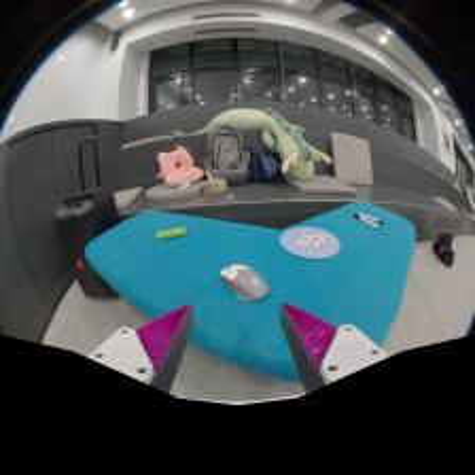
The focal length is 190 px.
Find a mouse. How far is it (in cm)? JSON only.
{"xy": [247, 285], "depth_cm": 38.1}
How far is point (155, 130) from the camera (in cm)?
166.1
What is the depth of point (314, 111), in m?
1.655
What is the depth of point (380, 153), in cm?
133.5
